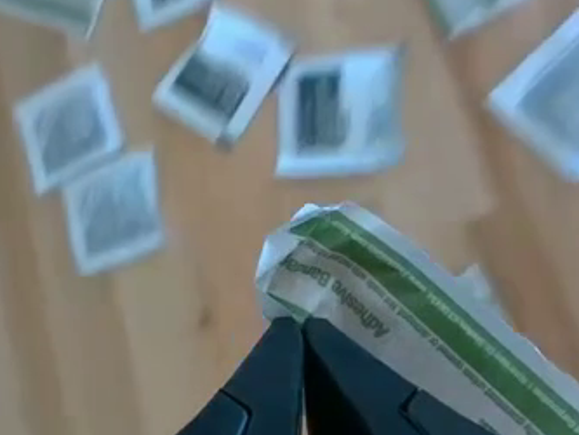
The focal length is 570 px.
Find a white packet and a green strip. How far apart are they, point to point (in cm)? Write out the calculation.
White packet: at (341, 140), depth ≈ 24.9 cm
Green strip: at (329, 228), depth ≈ 10.9 cm
Difference in the image plane ≈ 5.0 cm
Depth difference = 24.9 - 10.9 = 14.0 cm
Straight-line distance = √(difference in the image plane² + depth difference²) = √(5.0² + 14.0²) = 14.9 cm
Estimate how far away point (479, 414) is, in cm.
10.6
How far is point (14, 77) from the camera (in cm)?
31.4
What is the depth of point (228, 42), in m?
0.27
